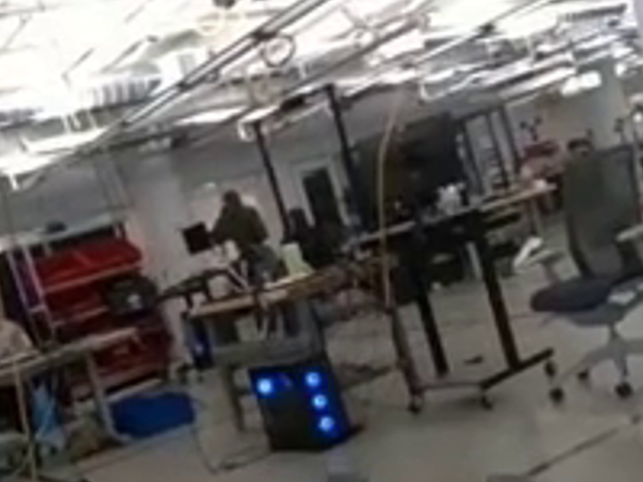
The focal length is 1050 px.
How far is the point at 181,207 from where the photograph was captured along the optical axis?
6.138 meters

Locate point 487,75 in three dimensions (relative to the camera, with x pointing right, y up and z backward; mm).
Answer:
(931, 919, -5981)

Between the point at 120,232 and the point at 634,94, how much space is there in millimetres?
3059

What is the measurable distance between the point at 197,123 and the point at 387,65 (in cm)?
112.1

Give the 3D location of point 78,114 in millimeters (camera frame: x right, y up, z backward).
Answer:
(-1364, 704, -5980)

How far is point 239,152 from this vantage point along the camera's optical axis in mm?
6091

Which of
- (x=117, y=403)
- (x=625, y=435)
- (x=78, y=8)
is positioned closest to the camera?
(x=625, y=435)

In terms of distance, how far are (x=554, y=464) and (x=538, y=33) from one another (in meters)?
2.937

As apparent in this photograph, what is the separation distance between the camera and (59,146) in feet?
19.677

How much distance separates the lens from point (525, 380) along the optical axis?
520.7 centimetres

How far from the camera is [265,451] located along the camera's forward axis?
5.288 m

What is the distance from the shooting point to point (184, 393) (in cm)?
629.2

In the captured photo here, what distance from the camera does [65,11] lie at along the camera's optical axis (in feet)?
18.595

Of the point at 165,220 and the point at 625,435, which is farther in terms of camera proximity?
the point at 165,220

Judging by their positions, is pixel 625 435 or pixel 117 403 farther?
pixel 117 403

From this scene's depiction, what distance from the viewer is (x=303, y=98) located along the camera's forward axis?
236.58 inches

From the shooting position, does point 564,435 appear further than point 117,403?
No

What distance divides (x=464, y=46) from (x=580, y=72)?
685 mm

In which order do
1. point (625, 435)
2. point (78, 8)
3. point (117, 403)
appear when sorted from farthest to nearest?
point (117, 403) > point (78, 8) > point (625, 435)

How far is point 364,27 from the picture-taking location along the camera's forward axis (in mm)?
5938

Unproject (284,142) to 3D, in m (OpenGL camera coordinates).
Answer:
(-0.210, 0.548, -6.045)

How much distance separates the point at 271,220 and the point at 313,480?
77.58 inches

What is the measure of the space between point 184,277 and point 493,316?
6.114 ft
